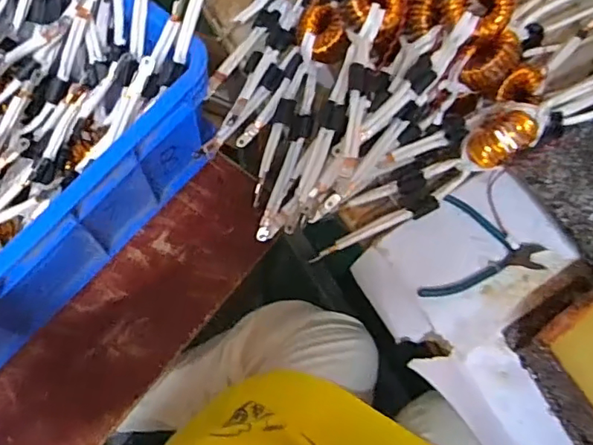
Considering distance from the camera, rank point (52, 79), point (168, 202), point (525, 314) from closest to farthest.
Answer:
point (525, 314), point (52, 79), point (168, 202)

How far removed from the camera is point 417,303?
600mm

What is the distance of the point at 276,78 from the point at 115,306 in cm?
36.5

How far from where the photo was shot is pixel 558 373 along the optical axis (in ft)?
1.72

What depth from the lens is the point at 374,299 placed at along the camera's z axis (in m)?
0.63

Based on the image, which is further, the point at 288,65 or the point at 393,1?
the point at 288,65

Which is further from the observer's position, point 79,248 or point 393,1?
point 79,248

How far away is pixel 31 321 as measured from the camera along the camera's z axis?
0.68 m

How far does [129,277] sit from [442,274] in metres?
0.40

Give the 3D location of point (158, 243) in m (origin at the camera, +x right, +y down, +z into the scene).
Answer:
(-0.190, 0.029, 0.745)

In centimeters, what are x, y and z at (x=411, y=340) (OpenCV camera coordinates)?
(12.9, 13.3, 61.2)

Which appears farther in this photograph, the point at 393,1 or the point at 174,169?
the point at 174,169

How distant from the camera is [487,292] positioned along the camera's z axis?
610 mm

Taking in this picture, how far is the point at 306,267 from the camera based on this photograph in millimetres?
1234

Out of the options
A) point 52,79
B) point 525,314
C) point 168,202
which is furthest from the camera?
point 168,202

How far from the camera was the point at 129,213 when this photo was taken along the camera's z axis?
715 mm

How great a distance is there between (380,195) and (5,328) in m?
0.49

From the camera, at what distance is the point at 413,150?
2.095ft

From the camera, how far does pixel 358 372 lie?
0.70m

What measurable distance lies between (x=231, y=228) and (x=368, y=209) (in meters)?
0.20

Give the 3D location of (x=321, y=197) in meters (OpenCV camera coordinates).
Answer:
(0.028, -0.029, 0.628)

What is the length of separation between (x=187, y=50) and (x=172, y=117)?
76 mm

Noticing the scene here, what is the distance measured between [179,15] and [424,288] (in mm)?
403
